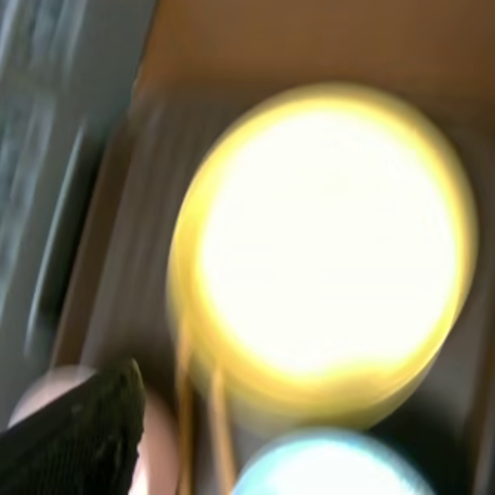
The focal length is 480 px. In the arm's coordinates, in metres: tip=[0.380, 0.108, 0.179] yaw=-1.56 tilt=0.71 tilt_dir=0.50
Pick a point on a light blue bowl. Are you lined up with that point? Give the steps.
Light blue bowl: at (332, 463)
Spot straight below the gripper: (443, 348)
Error right in the image ≈ -0.049 m
Error up in the image ≈ -0.052 m
Image right, in the arm's axes = (cos(yaw), sin(yaw)) = (cos(-1.56), sin(-1.56)) = (0.011, -1.000)
Image up, in the arm's axes = (-sin(yaw), cos(yaw)) = (1.000, 0.011)
Move = error right * image right + error up * image up = -0.049 * (0.011, -1.000) + (-0.052) * (1.000, 0.011) = (-0.053, 0.048) m
Target = tip + move = (0.380, 0.108) + (-0.053, 0.048) = (0.327, 0.156) m
Length of the move = sqrt((-0.053)^2 + 0.048^2) = 0.072 m
Lined up (within 0.02 m)? 0.072 >= 0.02, so no
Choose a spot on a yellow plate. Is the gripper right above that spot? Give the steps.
Yellow plate: at (323, 256)
Spot straight below the gripper: (443, 348)
Error right in the image ≈ -0.069 m
Error up in the image ≈ 0.054 m
Image right, in the arm's axes = (cos(yaw), sin(yaw)) = (cos(-1.56), sin(-1.56)) = (0.011, -1.000)
Image up, in the arm's axes = (-sin(yaw), cos(yaw)) = (1.000, 0.011)
Move = error right * image right + error up * image up = -0.069 * (0.011, -1.000) + 0.054 * (1.000, 0.011) = (0.053, 0.070) m
Target = tip + move = (0.380, 0.108) + (0.053, 0.070) = (0.433, 0.178) m
Length of the move = sqrt(0.053^2 + 0.070^2) = 0.088 m
Lined up (within 0.02 m)? 0.088 >= 0.02, so no
